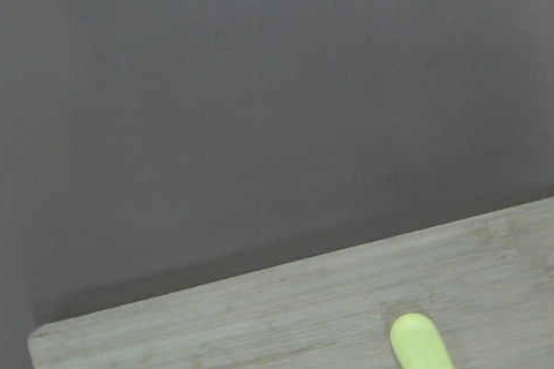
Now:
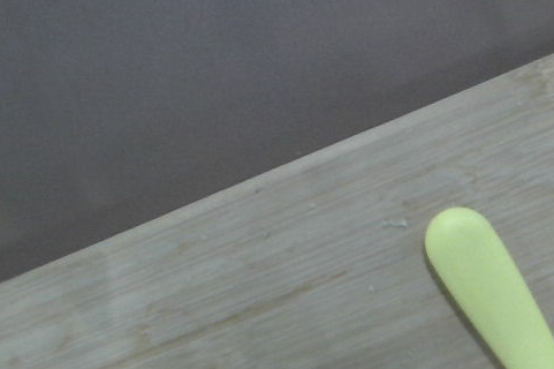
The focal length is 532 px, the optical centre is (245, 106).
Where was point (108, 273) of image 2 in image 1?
[179, 318]
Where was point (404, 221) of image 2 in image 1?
[379, 316]
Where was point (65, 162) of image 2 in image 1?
[155, 233]
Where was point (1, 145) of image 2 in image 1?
[114, 215]
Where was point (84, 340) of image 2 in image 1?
[160, 359]
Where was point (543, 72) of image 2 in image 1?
[490, 228]
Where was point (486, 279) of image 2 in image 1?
[427, 365]
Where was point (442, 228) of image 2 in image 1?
[402, 326]
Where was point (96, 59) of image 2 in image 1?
[182, 165]
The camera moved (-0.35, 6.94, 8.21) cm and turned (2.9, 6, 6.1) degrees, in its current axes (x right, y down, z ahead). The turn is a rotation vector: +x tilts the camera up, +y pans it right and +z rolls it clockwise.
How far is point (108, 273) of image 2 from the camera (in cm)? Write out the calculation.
Same point in image 1: (179, 318)
Lens distortion: small
Corrected for the turn = (179, 318) rotated by (-2.9, -6, -6.1) degrees = (145, 363)
Shift in y = 363 - 273 = 90 px
Pixels from centre = 363 - 106 = 257 px
Depth = (focal length · move down - pixels from centre · move ahead) / shift = (532 · 6.94 - 257 · 8.21) / 90 = (3692.08 - 2109.97) / 90 = 1582.11 / 90 = 17.6 cm
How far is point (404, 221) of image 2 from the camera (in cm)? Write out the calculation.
Same point in image 1: (379, 316)
Lens distortion: small
Corrected for the turn = (379, 316) rotated by (-2.9, -6, -6.1) degrees = (346, 330)
Shift in y = 330 - 221 = 109 px
Pixels from centre = 330 - 106 = 224 px
Depth = (focal length · move down - pixels from centre · move ahead) / shift = (532 · 6.94 - 224 · 8.21) / 109 = (3692.08 - 1839.04) / 109 = 1853.04 / 109 = 17.0 cm
